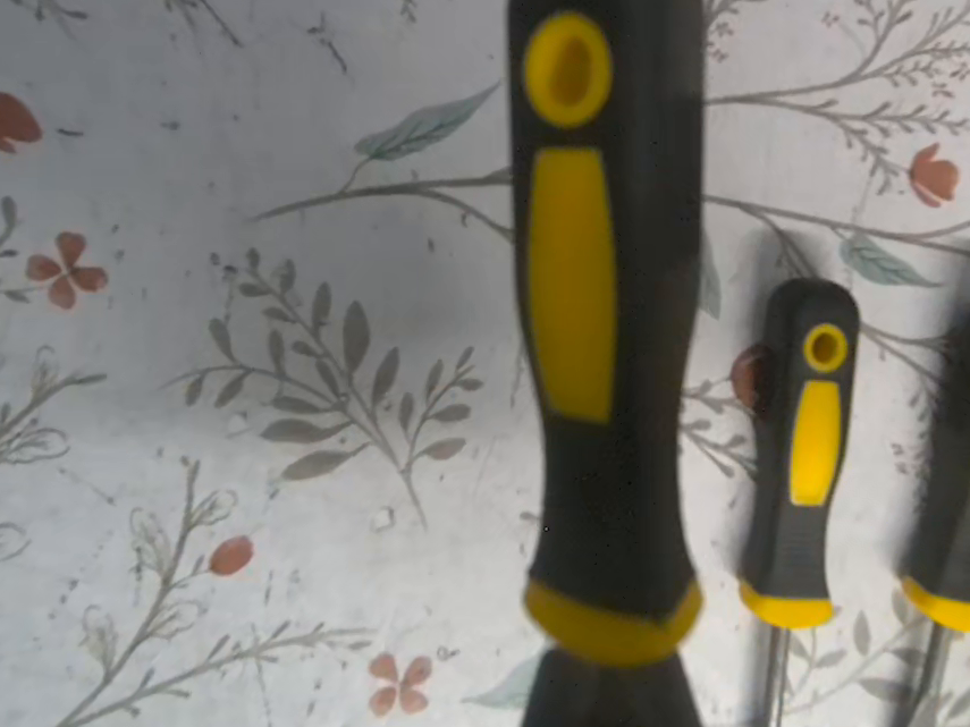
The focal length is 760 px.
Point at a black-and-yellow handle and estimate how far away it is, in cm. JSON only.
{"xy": [808, 307], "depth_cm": 13.8}
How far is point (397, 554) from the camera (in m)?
0.142
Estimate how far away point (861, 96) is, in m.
0.153
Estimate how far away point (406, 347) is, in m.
0.141
